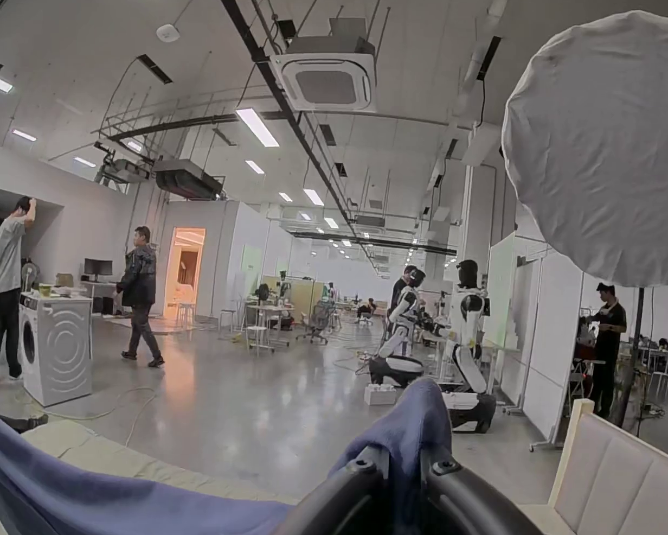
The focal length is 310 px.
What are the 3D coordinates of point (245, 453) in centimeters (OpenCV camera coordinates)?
(-67.4, 122.5, 182.4)

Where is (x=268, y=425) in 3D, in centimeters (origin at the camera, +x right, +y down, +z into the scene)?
(-60.9, 128.5, 234.8)

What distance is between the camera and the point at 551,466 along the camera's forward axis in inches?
59.13

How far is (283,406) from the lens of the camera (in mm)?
2842

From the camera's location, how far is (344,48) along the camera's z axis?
2558 millimetres

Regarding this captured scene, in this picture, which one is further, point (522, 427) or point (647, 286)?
point (522, 427)

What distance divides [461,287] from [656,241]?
208.2cm

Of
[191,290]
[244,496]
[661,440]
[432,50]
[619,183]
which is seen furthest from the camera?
[191,290]

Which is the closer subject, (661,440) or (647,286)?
(647,286)

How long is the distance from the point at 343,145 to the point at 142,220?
5131 mm

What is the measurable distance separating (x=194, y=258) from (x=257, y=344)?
3.377 meters

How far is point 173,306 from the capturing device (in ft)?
23.031

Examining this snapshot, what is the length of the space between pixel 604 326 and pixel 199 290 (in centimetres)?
759.2

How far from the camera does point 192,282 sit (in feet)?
23.344

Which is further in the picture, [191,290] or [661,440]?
[191,290]

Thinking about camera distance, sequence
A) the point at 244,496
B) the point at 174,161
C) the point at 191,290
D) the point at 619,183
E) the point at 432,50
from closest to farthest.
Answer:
the point at 619,183 → the point at 244,496 → the point at 432,50 → the point at 174,161 → the point at 191,290

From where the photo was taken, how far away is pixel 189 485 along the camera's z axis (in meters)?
0.743

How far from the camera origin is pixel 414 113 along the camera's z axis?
5.646 m

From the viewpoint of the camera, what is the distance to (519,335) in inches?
123.06

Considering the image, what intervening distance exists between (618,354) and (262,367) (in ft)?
16.180

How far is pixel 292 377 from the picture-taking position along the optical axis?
386.1 centimetres

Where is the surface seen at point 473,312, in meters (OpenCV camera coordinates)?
(1.144, 0.361, 2.343)

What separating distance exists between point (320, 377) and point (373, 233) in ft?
14.277
